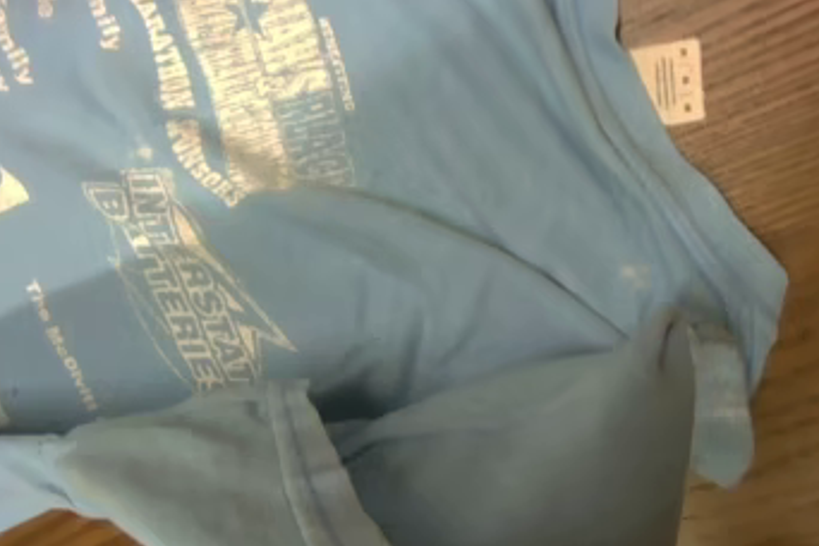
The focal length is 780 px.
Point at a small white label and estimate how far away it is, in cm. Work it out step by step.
Location: (664, 61)
Endpoints: (663, 43), (677, 123)
Apparent size = sqrt((677 - 663)**2 + (123 - 43)**2) = 81 px
Actual size ~ 2.6 cm
Distance from the camera = focal length * actual size / apparent size = 780 * 2.6 / 81 = 25.0 cm
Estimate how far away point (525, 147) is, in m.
0.273
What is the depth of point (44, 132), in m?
0.324
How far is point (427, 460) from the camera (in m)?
0.305
